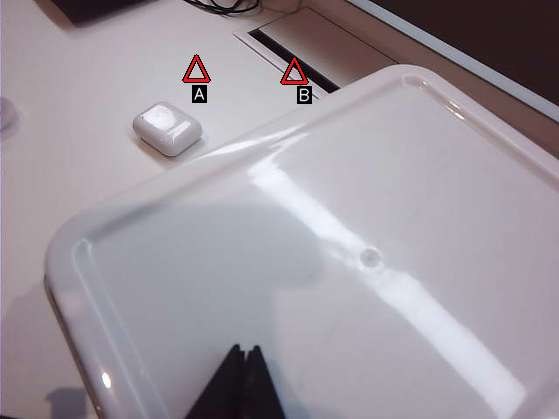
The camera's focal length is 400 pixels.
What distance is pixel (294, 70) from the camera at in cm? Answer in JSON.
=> {"estimate_cm": 42.5}
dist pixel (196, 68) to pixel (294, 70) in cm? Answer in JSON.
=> {"estimate_cm": 10.5}
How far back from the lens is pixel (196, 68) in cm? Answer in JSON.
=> {"estimate_cm": 42.4}
